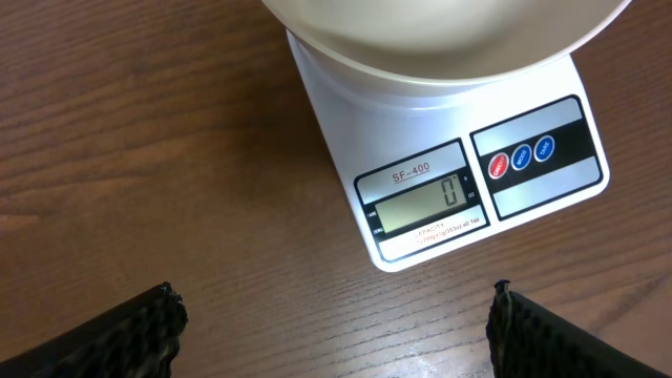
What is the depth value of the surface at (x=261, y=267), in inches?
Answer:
8.6
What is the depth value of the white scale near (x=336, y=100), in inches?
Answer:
7.8
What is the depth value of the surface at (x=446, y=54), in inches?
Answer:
7.2
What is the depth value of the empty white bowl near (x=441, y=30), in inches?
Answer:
7.4
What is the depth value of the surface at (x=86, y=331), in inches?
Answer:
2.6
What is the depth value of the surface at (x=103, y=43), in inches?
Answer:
9.0
